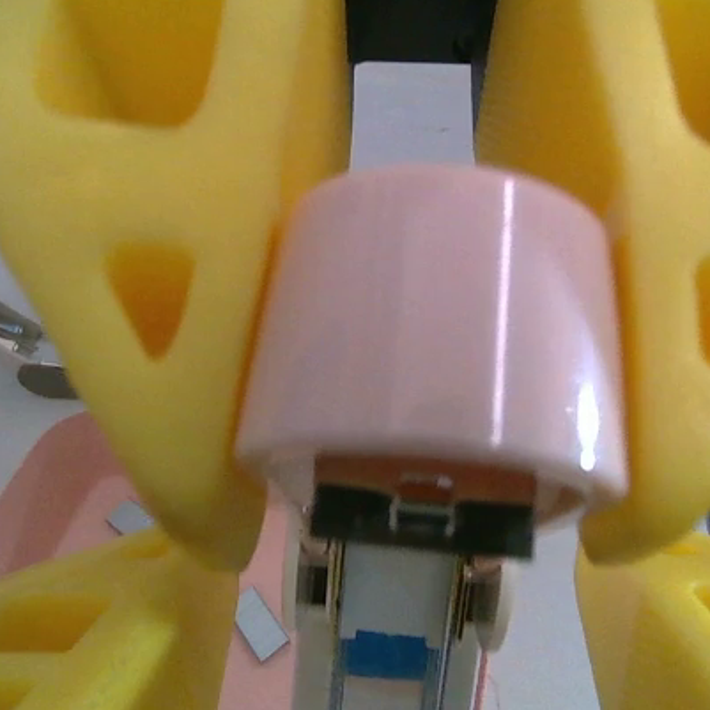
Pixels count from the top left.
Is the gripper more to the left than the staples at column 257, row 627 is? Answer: no
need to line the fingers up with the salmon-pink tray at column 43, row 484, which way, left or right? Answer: left
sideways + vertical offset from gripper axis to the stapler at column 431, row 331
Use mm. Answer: right by 0, up by 56
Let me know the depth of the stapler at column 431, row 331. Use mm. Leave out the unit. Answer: 33
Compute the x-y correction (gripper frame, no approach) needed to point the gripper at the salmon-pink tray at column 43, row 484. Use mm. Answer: left by 140, down by 114
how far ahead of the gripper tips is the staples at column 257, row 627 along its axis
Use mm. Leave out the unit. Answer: 108
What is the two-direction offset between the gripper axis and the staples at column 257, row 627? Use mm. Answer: left by 54, down by 154
